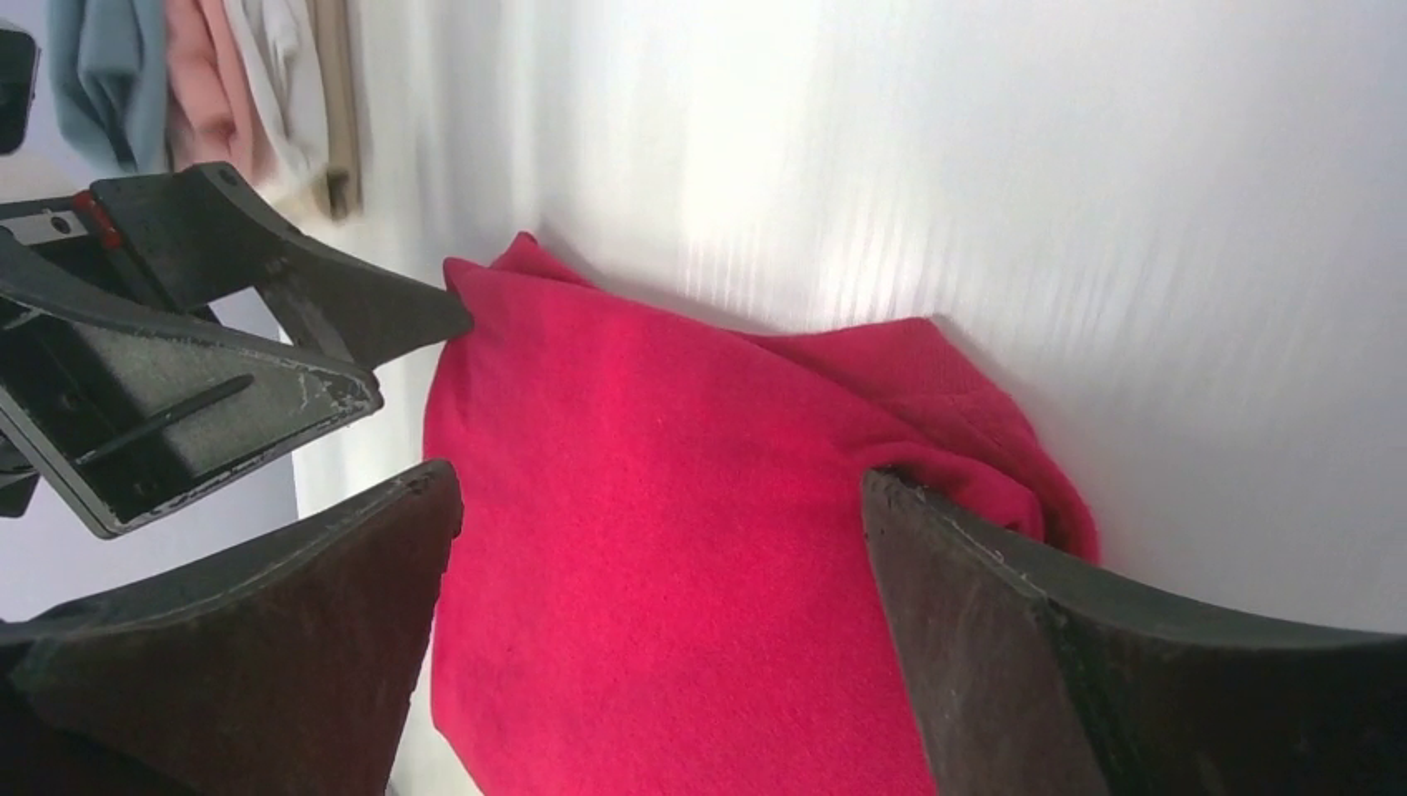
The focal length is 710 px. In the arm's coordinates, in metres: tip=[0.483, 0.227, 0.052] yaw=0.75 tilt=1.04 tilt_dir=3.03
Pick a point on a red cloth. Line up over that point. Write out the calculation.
Red cloth: at (661, 662)
Where the gripper would land: (760, 457)
Error right in the image ≈ -0.031 m
Error up in the image ≈ -0.064 m
Image right, in the arm's axes = (cos(yaw), sin(yaw)) = (cos(0.75), sin(0.75)) = (0.732, 0.682)
Image up, in the arm's axes = (-sin(yaw), cos(yaw)) = (-0.682, 0.732)
Move = error right × image right + error up × image up = -0.031 × (0.732, 0.682) + (-0.064) × (-0.682, 0.732) = (0.021, -0.068) m
Target = tip + move = (0.483, 0.227) + (0.021, -0.068) = (0.504, 0.159) m
Distance to move = √(0.021² + (-0.068)²) = 0.071 m
Lined up before the move (within 0.02 m)? 0.071 ≥ 0.02, so no
